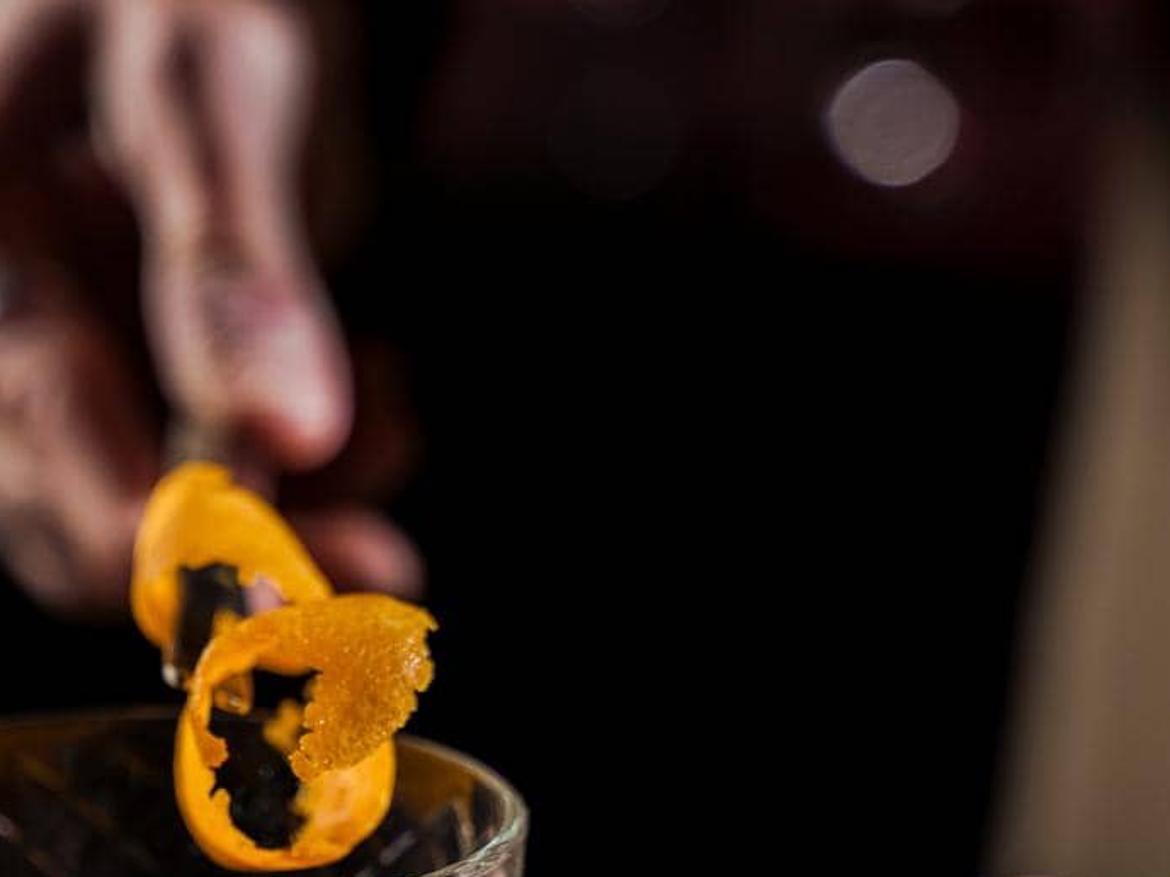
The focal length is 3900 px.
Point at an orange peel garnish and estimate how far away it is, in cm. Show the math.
Location: (291, 645)
Edge pixels: (194, 461), (340, 857)
Apparent size = √((340 - 194)² + (857 - 461)²) = 422 px
Real size ≈ 5.0 cm
Depth = focal length · real size / apparent size = 3900 · 5.0 / 422 = 46.2 cm
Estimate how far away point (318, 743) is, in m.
0.447
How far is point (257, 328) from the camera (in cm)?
61.7
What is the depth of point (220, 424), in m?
0.614
